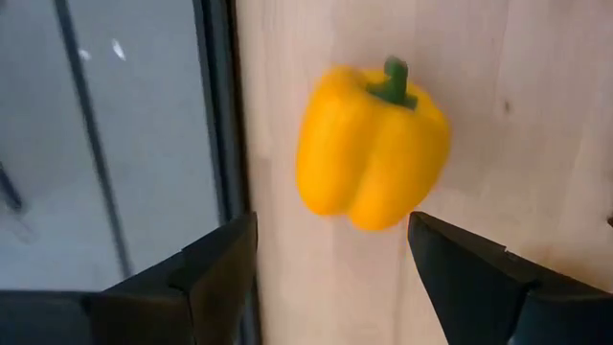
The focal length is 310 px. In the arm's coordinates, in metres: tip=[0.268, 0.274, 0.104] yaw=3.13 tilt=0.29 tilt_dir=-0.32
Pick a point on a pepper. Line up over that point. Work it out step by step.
Pepper: pixel (372, 149)
Going straight down, the gripper lands at: (354, 194)
Gap right in the picture ~ 0.008 m
Gap up in the picture ~ 0.023 m
Picture right, in the arm's axes = (cos(yaw), sin(yaw)) = (cos(3.13), sin(3.13)) = (-1.000, 0.012)
Picture up, in the arm's axes = (-sin(yaw), cos(yaw)) = (-0.012, -1.000)
Move = gap right * picture right + gap up * picture up = 0.008 * (-1.000, 0.012) + 0.023 * (-0.012, -1.000) = (-0.008, -0.023) m
New position = tip + move = (0.268, 0.274) + (-0.008, -0.023) = (0.260, 0.251) m
Length of the move = sqrt((-0.008)**2 + (-0.023)**2) = 0.024 m
Already lined up (within 0.02 m)? 0.024 >= 0.02, so no
